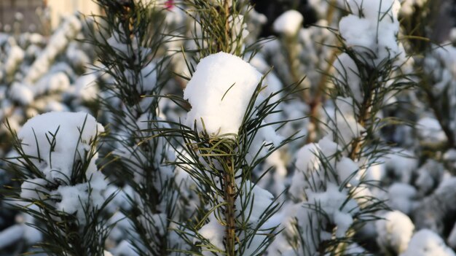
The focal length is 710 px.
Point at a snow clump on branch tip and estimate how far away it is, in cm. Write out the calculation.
Position in the image: (220, 93)
Endpoints: (205, 131), (236, 56)
Size in the image = √((236 - 205)² + (131 - 56)²) = 81 px
Actual size ≈ 6.8 cm
Depth = focal length × actual size / size in the image = 710 × 6.8 / 81 = 59.6 cm
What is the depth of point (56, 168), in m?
0.678
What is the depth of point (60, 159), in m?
0.684
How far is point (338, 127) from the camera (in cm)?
83.3
